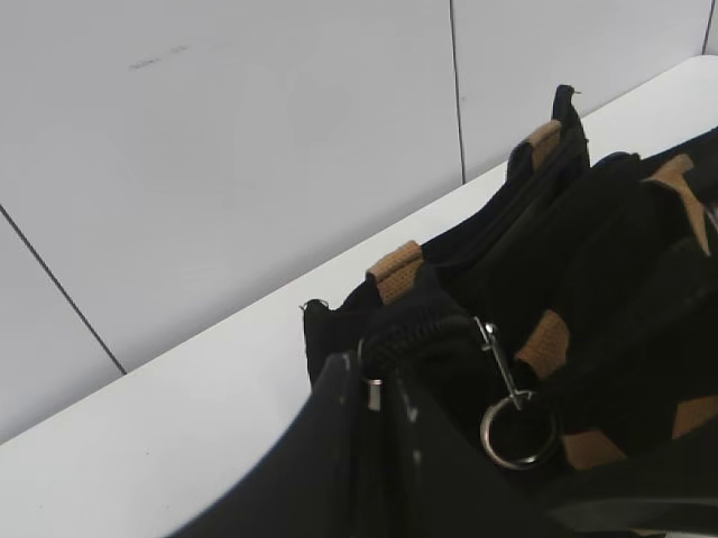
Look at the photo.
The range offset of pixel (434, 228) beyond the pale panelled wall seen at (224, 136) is 145 mm.
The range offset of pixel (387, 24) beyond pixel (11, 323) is 97 mm.
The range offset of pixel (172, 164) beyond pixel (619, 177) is 209 mm.
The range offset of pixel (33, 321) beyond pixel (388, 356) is 375 mm.
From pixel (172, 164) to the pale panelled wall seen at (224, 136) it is 55 mm.
